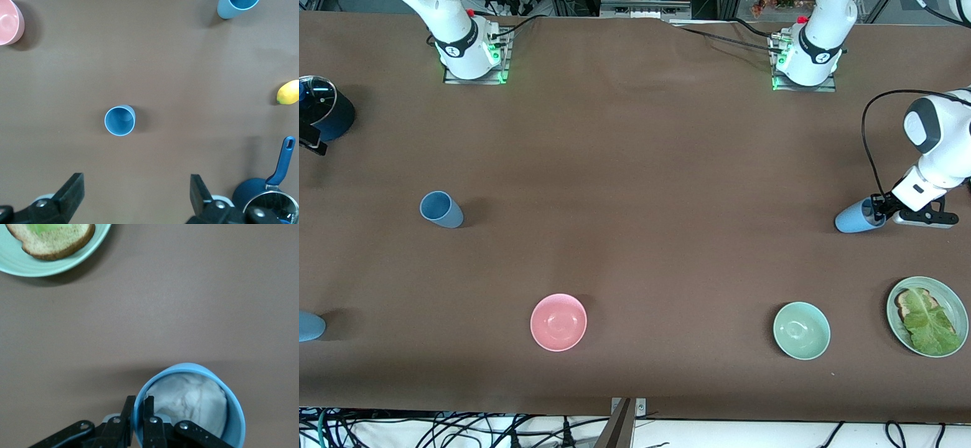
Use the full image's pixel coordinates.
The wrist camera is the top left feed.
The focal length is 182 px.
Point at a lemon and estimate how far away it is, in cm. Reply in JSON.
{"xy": [288, 92], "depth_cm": 50.6}
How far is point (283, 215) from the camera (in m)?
0.539
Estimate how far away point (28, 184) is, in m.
0.620
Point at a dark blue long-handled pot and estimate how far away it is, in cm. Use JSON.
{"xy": [266, 196], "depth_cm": 52.2}
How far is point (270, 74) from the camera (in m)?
0.538
